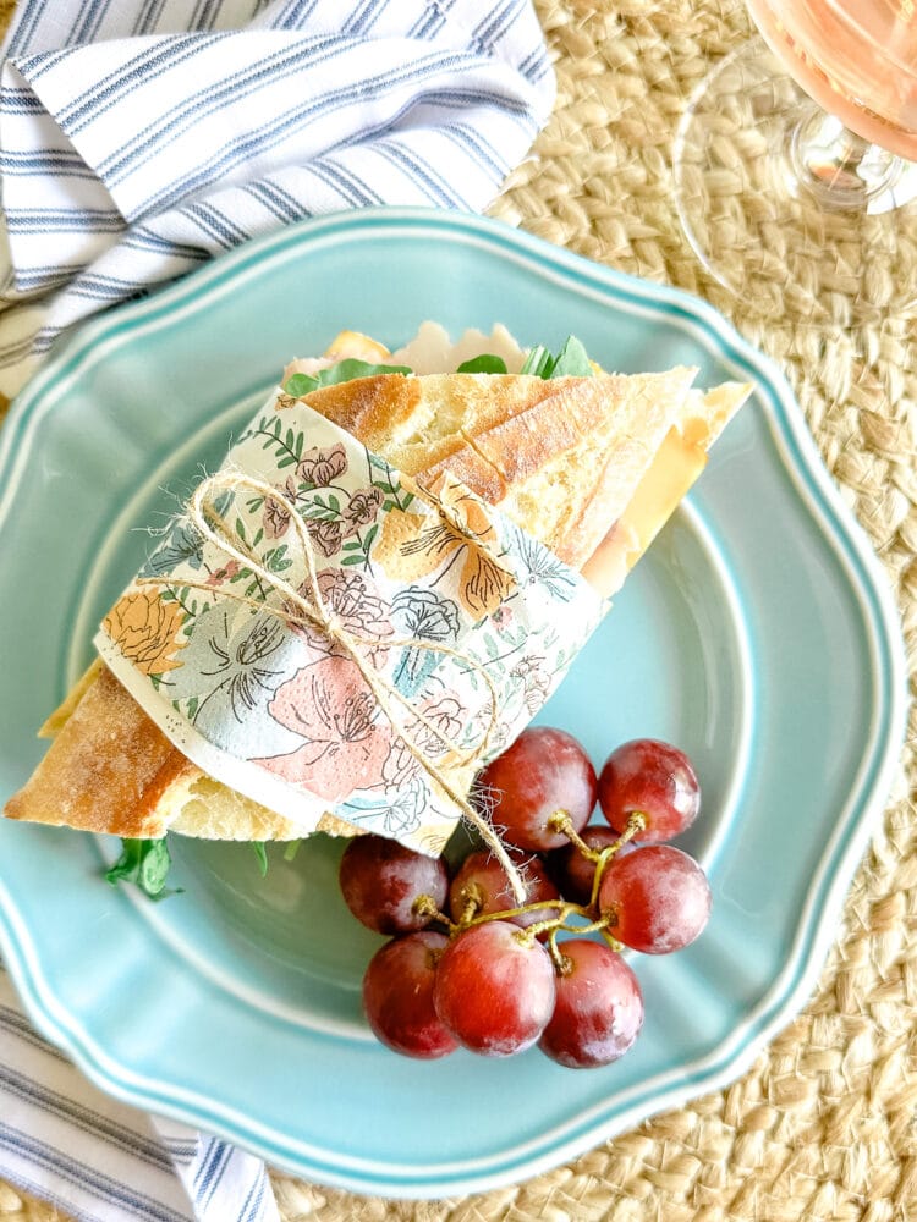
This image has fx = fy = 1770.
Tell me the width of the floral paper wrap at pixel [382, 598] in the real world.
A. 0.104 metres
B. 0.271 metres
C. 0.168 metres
A.
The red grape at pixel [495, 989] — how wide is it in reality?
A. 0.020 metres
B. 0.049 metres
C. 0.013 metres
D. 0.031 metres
D.
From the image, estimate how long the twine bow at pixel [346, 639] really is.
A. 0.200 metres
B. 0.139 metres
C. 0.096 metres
B.
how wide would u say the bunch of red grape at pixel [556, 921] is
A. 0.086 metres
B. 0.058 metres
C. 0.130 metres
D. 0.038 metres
A.
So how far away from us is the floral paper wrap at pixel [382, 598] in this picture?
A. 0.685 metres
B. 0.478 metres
B.
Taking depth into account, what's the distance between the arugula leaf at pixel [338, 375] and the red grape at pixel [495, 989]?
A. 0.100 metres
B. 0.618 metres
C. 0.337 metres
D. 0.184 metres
D.
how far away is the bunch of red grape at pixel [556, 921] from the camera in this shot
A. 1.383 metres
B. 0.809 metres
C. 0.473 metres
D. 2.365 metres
C.
